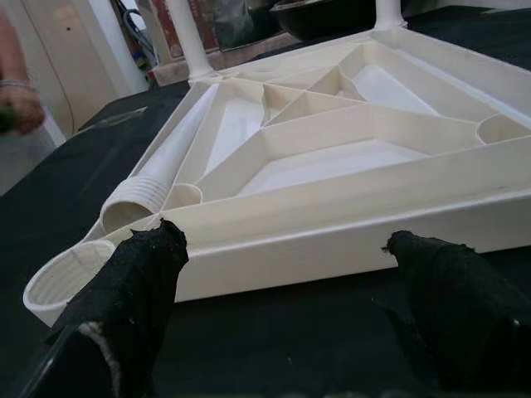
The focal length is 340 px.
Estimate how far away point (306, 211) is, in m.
0.171
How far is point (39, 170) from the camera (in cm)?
48.0
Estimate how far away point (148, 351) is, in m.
0.072
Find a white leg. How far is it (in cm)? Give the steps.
Location: (200, 68)
Opposite edges: (179, 40), (198, 35)
Apparent size = sqrt((198 - 179)**2 + (40 - 35)**2) = 20 px
Real size ~ 3.2 cm
Distance = focal length * real size / apparent size = 340 * 3.2 / 20 = 54.4 cm
